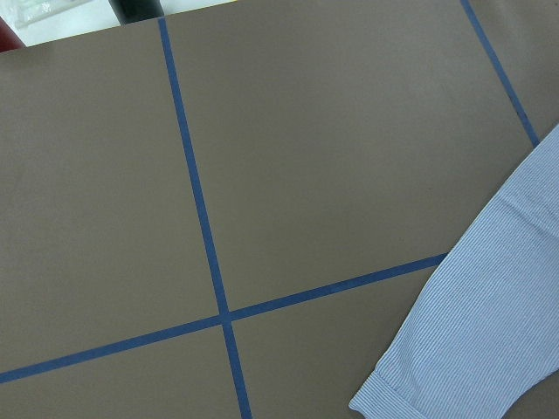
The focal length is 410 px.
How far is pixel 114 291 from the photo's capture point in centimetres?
43.5

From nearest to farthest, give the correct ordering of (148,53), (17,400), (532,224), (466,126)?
(17,400)
(532,224)
(466,126)
(148,53)

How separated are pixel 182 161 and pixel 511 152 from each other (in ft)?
1.280

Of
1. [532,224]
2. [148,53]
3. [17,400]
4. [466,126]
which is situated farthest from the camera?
[148,53]

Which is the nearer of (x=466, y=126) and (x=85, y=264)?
(x=85, y=264)

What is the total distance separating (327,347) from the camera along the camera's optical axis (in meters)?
0.418

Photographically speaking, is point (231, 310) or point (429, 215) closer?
point (231, 310)

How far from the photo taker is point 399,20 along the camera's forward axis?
53.8cm

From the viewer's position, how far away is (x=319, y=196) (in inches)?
18.36

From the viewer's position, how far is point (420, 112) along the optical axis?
497mm

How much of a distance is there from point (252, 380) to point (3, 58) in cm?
50.9

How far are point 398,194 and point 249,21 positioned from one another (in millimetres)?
301

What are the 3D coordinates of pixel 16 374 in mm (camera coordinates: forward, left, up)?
(411, 269, -166)

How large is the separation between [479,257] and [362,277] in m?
0.127

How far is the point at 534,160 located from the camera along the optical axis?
47.5cm

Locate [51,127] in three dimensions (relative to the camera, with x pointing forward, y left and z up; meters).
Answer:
(0.494, 0.278, 0.103)

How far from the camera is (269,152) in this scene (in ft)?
1.585

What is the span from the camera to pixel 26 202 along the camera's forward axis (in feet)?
1.528

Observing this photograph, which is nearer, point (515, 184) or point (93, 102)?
point (515, 184)

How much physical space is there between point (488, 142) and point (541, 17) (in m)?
0.210

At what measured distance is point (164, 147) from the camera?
1.592 feet

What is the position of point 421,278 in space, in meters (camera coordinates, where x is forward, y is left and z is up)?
(0.438, -0.153, -0.071)

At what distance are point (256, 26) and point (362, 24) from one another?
13.9cm
